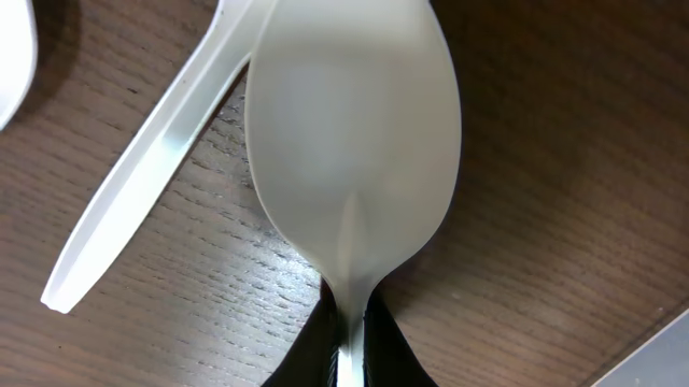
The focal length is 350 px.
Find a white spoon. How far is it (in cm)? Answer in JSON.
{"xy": [352, 97], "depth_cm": 6.2}
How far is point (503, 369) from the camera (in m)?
0.104
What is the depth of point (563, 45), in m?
0.060
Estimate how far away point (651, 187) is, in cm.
7.2
